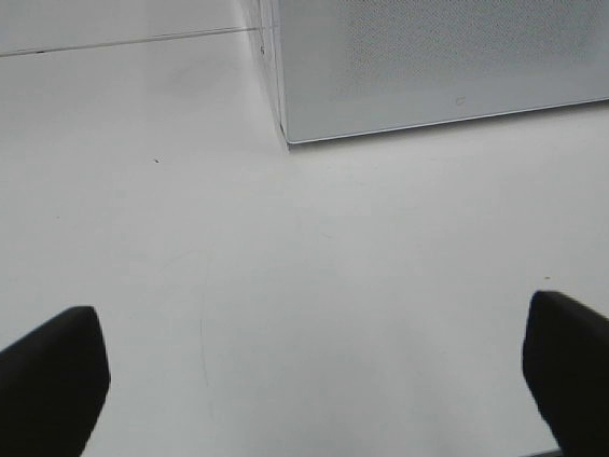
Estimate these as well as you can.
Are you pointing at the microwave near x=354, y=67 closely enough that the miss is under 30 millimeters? Nope
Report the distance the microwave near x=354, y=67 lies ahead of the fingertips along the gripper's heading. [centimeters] 40 centimeters
